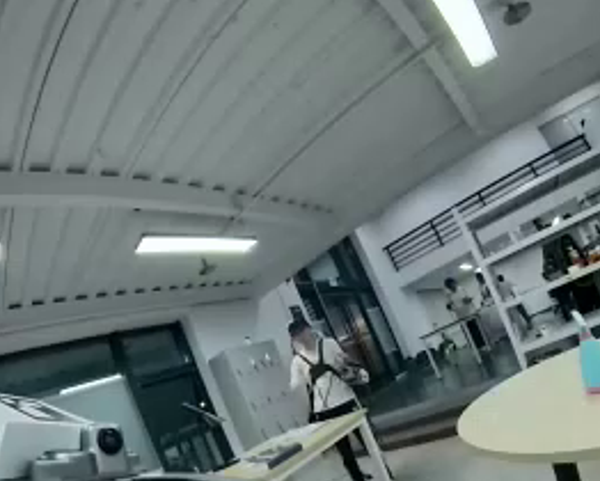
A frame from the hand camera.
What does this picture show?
It is a tilted view of a large indoor workspace with a ribbed ceiling, where a person wearing dark straps stands near a table and other people are in the background.
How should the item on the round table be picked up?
Grip it gently around its body and lift it straight up, keeping it upright.
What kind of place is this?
An indoor workshop or lab space
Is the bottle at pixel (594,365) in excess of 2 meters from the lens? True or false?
false
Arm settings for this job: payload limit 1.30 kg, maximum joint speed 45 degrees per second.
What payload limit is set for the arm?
The payload limit is 1.30 kg.
